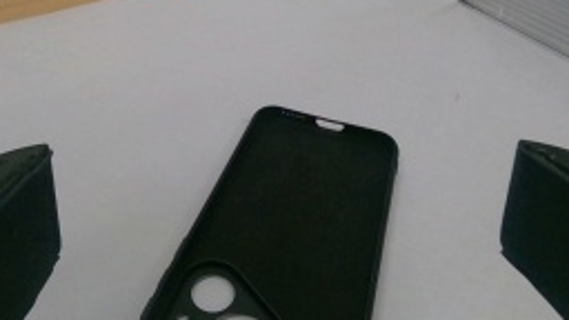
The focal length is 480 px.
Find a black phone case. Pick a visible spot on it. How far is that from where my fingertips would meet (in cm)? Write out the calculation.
Where the fingertips would meet: at (270, 165), depth ≈ 11.4 cm
Black phone case: at (285, 236), depth ≈ 21.5 cm
Ahead = object depth - fingertip depth = 21.5 - 11.4 = 10.1 cm
Right of the fingertips ≈ 1.5 cm
Down from the fingertips ≈ 3.8 cm
Total distance = √(ahead² + right² + down²) = √(10.1² + 1.5² + 3.8²) = 10.9 cm
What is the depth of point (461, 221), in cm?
22.3
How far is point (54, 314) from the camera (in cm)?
18.8
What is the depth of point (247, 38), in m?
0.342
